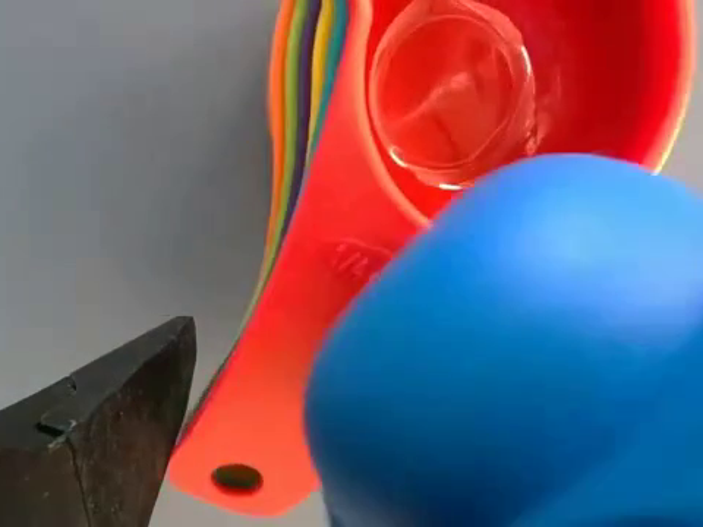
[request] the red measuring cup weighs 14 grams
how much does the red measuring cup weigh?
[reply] 14 grams
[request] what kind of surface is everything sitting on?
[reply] a plain grey surface
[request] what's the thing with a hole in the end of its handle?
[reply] it's a red measuring cup, on top of a nested stack of other colours.
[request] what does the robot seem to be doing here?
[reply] it seems to be handling something around the stack of colourful measuring cups, though the exact goal isn't clear.
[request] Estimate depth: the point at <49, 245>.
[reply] Roughly 11.6 centimetres.
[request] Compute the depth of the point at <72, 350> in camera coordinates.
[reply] Roughly 12.3 centimetres.
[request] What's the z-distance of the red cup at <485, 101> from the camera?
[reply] Roughly 12.6 centimetres.
